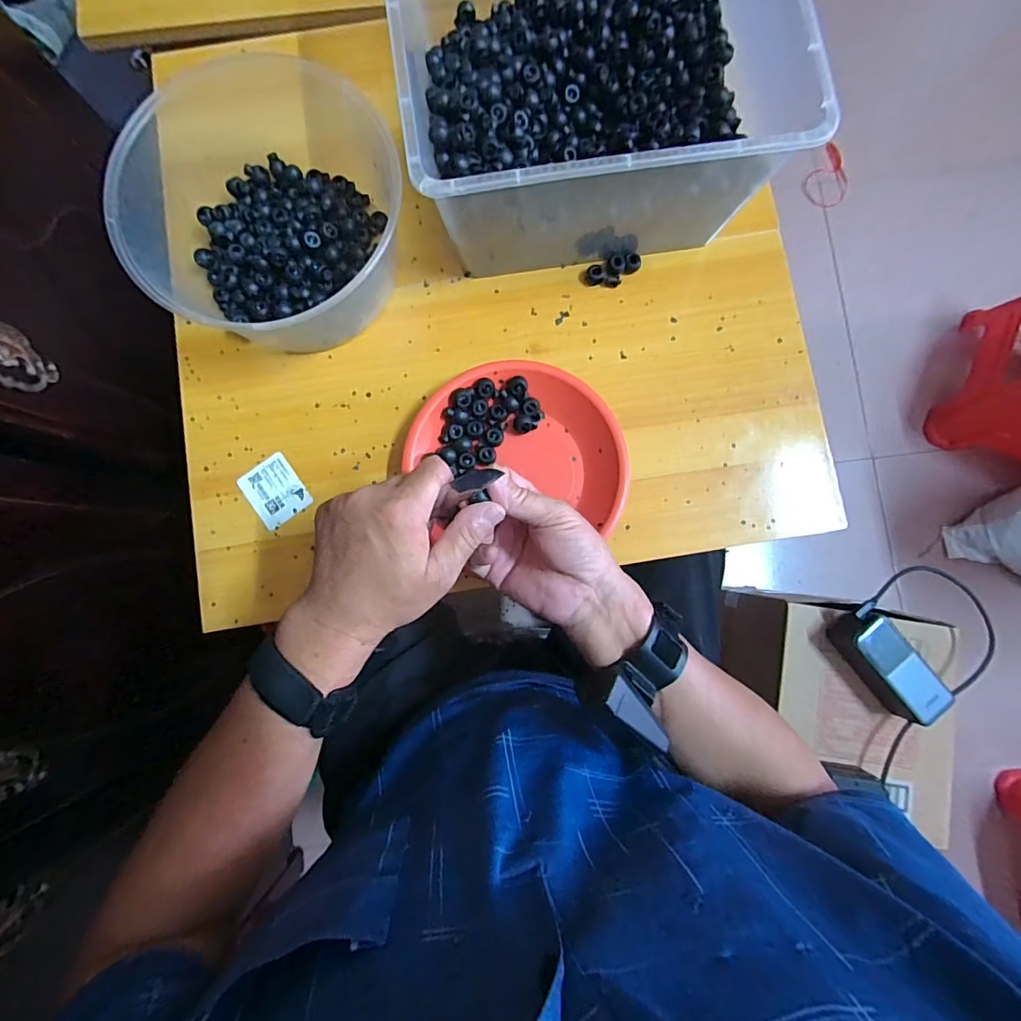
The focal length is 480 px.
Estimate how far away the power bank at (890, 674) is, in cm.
60.7
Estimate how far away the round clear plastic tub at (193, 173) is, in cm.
43.9
